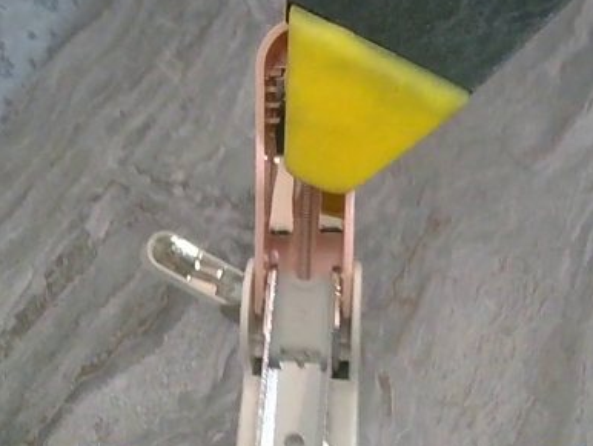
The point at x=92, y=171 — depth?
Along the camera's viewing axis, the point at x=92, y=171 is 53.9 centimeters out.
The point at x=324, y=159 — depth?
Along the camera's viewing axis, the point at x=324, y=159 is 12.2 centimeters out.
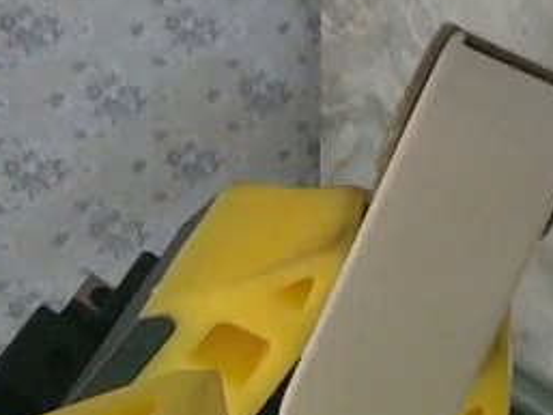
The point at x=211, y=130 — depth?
Along the camera's viewing axis, the point at x=211, y=130 is 75.1 centimeters out.
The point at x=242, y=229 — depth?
Along the camera's viewing axis, the point at x=242, y=229 is 15.1 centimeters out.
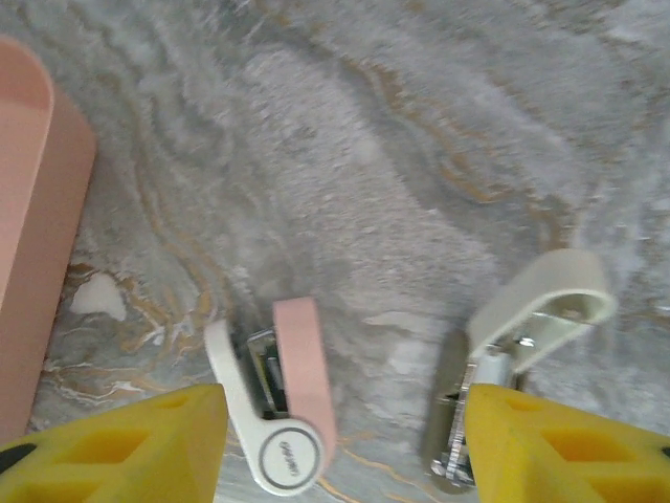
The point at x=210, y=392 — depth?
Along the camera's viewing axis, the point at x=210, y=392 is 8.4 centimeters out.
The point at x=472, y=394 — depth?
Along the camera's viewing axis, the point at x=472, y=394 is 8.7 centimeters out.
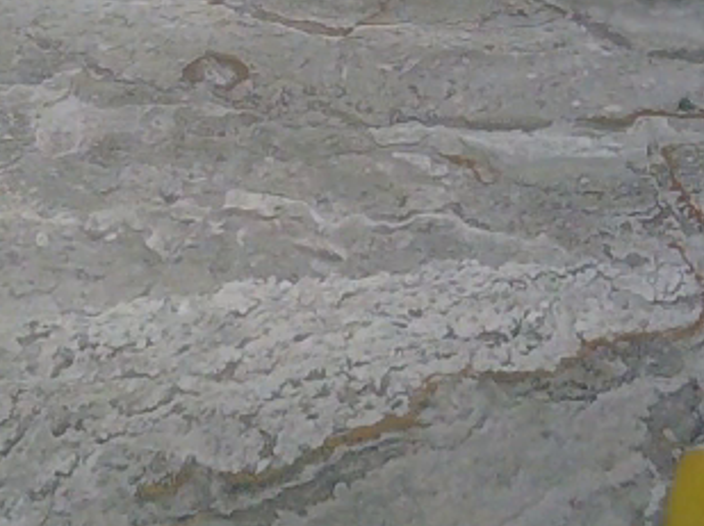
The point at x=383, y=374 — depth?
Along the camera's viewing axis, the point at x=383, y=374 is 16.2 centimeters out.
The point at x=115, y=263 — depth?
Along the camera's viewing axis, the point at x=115, y=263 is 16.7 centimeters out.
